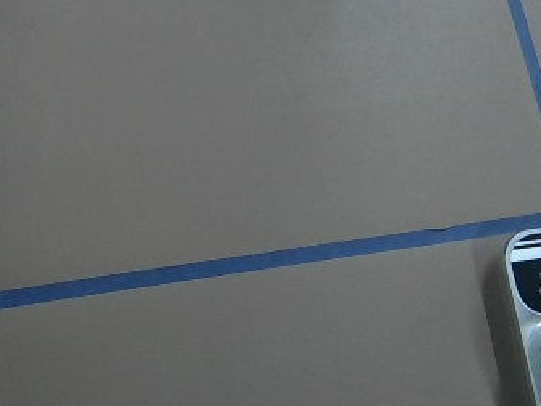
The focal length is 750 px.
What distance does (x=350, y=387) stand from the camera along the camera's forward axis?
452 millimetres

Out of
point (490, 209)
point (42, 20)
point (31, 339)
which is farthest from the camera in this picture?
point (490, 209)

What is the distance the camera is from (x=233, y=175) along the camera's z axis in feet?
1.52

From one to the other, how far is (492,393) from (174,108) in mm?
261

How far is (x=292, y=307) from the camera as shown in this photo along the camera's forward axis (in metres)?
0.46

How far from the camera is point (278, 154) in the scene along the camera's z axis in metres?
0.47

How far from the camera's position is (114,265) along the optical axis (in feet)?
1.44

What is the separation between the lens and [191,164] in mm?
460

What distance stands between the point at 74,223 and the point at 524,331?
0.904ft

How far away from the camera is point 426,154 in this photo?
0.49 meters

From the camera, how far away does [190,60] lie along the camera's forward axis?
18.64 inches

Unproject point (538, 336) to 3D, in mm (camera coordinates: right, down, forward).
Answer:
(156, 78, 452)

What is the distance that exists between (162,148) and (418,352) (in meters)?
0.20

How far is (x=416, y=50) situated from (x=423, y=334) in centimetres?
18.8

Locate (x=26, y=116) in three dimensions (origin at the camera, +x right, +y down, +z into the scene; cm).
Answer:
(-14.9, -5.3, 44.5)

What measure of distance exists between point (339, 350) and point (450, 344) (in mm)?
70

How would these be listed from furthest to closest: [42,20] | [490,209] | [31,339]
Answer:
[490,209] > [42,20] > [31,339]

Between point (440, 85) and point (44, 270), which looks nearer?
point (44, 270)

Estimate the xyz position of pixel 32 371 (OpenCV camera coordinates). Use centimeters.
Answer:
(-13.3, 9.4, 41.7)

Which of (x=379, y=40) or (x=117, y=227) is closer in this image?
(x=117, y=227)

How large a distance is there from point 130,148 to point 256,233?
93mm

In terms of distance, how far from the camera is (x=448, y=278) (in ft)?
1.57

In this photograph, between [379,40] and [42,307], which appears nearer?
[42,307]
